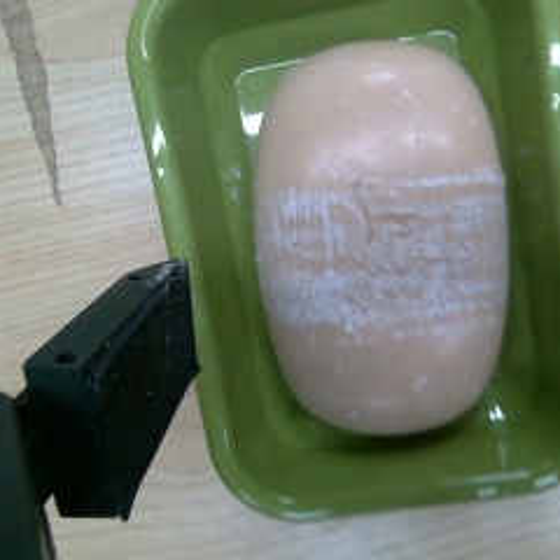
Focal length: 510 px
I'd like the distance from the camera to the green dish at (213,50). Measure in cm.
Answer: About 12.3 centimeters.
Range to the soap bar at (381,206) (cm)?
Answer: The camera is 10.7 centimeters from the soap bar at (381,206).
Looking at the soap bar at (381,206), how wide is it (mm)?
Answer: I'd estimate 56 millimeters.
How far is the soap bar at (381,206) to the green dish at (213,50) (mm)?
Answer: Roughly 59 millimeters.
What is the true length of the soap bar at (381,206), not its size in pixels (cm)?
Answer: I'd put the soap bar at (381,206) at 8.8 centimeters.
